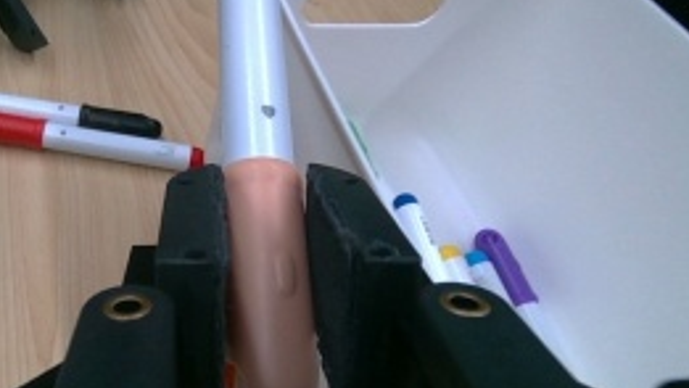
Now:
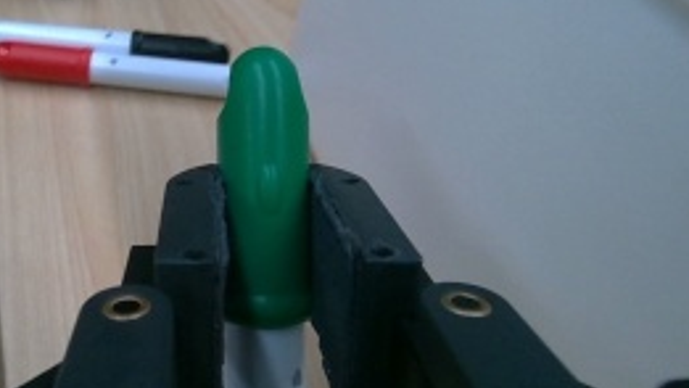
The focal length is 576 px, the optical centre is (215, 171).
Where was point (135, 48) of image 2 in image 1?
[83, 121]
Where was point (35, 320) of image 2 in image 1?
out of view
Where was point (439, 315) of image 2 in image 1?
on the gripper
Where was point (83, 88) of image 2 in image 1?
[36, 152]
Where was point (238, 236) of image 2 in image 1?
moved
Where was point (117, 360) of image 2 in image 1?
on the gripper
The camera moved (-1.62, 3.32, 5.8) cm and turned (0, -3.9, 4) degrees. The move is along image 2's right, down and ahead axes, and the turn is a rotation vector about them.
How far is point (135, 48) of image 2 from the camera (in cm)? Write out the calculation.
Match in image 1: (83, 121)
Lens distortion: small
Corrected for the turn = (83, 121) rotated by (0, 3.9, -4) degrees = (121, 130)
Shift in y = 130 - 48 = 82 px
Pixels from centre = 130 - 171 = -41 px
Depth = (focal length · move down - pixels from centre · move ahead) / shift = (576 · 3.32 - (-41) · 5.8) / 82 = (1912.32 - (-237.8)) / 82 = 2150.12 / 82 = 26.2 cm
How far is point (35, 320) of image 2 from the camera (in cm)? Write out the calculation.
Match in image 1: out of view, so can't triangulate
Depth by eye ≈ 19.5 cm
